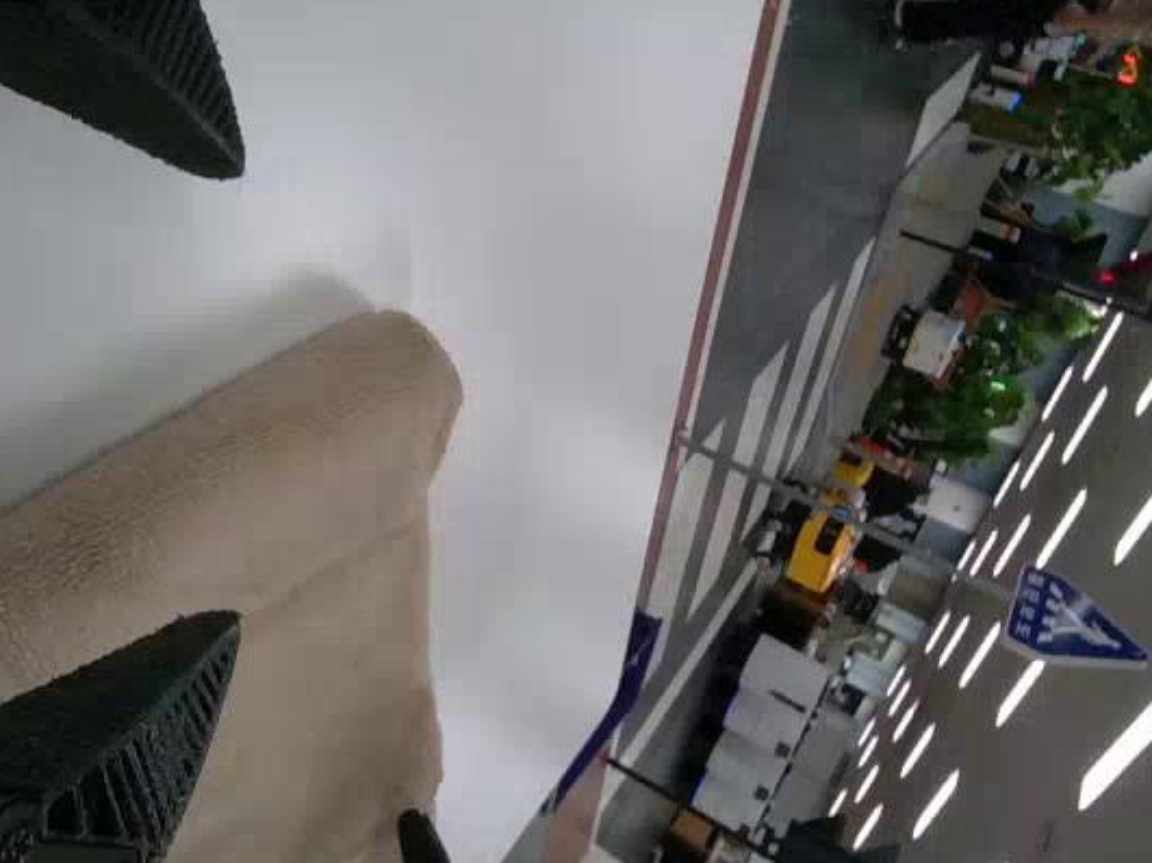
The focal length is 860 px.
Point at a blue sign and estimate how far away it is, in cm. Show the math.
Pixel: (1053, 627)
Endpoints: (1014, 605), (1147, 653)
Size in the image = sqrt((1147 - 1014)**2 + (653 - 605)**2) = 141 px
True size ~ 50.6 cm
Depth = focal length * true size / size in the image = 860 * 50.6 / 141 = 308.6 cm
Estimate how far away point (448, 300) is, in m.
0.389
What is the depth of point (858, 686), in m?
9.646
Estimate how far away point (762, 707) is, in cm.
850.2
